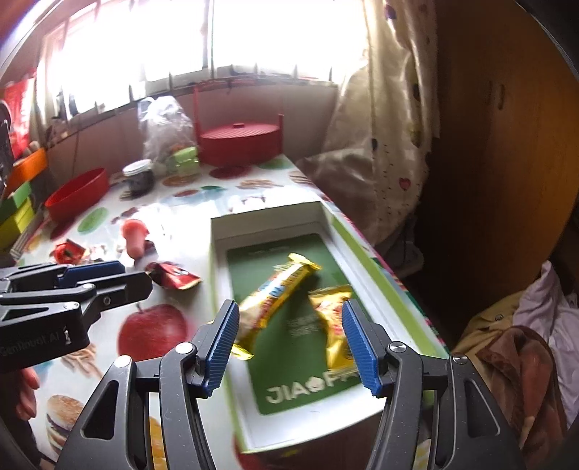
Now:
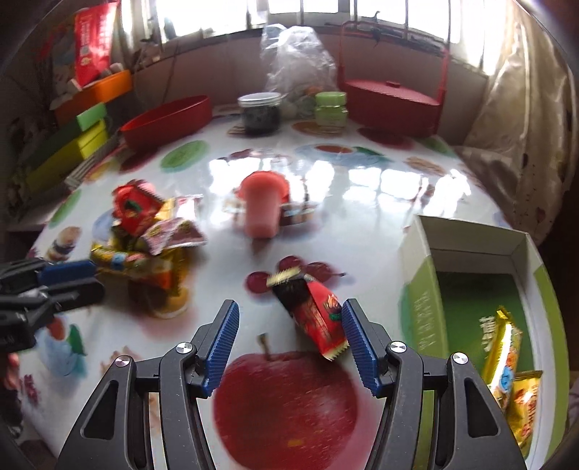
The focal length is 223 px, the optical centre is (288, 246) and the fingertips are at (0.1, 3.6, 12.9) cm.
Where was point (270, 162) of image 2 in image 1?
[144, 213]
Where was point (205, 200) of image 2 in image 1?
[107, 246]
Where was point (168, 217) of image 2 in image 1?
[88, 259]
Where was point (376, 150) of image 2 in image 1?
[218, 184]
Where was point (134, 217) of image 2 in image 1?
[69, 260]
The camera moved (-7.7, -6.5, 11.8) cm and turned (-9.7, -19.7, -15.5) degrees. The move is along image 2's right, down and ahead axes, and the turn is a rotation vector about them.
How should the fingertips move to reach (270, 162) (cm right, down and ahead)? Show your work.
In image 1: (144, 213)
Lens distortion: too large to triangulate
Depth by eye: about 25.8 cm
Right of the camera: about -2.3 cm
Down from the camera: about -10.3 cm
From the fingertips = (right, down, depth) - fingertips = (-2.3, -10.3, 25.8) - (0.1, 3.6, 12.9) = (-2.4, -13.9, 12.9) cm
Between the fingers? no
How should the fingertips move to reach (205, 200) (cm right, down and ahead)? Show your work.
In image 1: (107, 246)
Lens distortion: too large to triangulate
Depth by eye: about 21.6 cm
Right of the camera: about -8.7 cm
Down from the camera: about -4.7 cm
From the fingertips = (right, down, depth) - fingertips = (-8.7, -4.7, 21.6) - (0.1, 3.6, 12.9) = (-8.8, -8.3, 8.7) cm
Between the fingers? no
